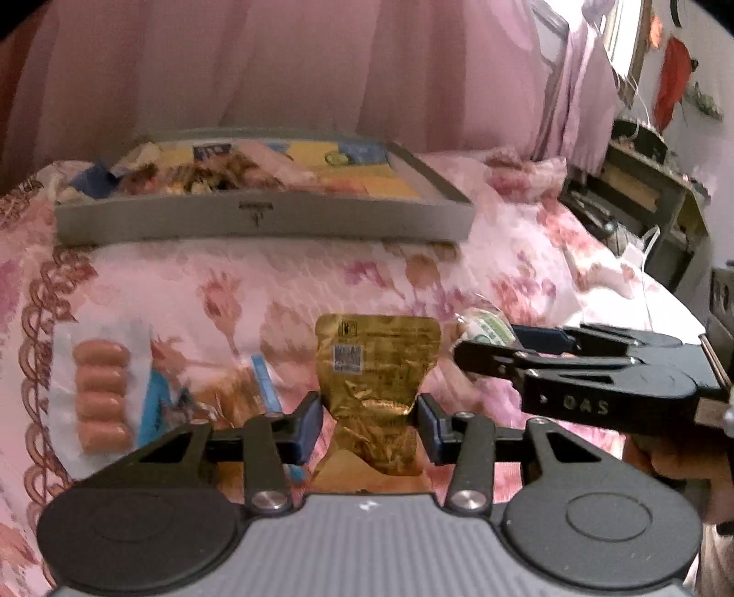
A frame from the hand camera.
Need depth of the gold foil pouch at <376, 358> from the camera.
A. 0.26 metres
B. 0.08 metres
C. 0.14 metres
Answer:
C
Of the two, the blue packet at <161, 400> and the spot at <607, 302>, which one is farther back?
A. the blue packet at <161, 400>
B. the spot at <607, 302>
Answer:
B
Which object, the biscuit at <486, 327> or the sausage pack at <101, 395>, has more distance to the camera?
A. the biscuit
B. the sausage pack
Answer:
A
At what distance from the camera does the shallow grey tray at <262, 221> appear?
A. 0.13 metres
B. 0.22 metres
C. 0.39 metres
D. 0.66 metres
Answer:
B
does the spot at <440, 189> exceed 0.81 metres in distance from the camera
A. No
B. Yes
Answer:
A
